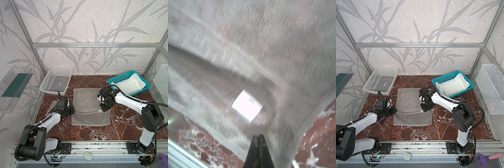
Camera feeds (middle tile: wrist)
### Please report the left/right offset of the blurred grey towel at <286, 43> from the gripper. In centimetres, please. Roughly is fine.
right 4

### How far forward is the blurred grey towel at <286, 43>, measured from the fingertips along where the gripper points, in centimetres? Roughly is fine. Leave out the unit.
6

